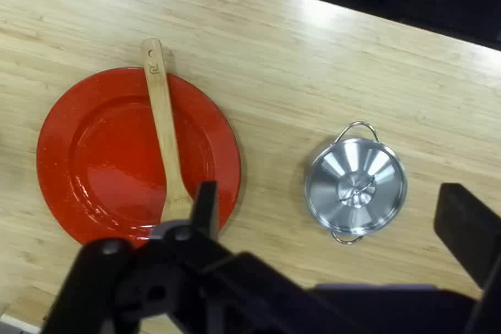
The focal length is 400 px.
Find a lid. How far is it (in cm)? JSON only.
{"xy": [331, 203], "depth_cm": 48.4}
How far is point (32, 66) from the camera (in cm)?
50.0
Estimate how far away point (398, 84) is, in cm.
50.6
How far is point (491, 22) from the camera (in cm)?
124.2
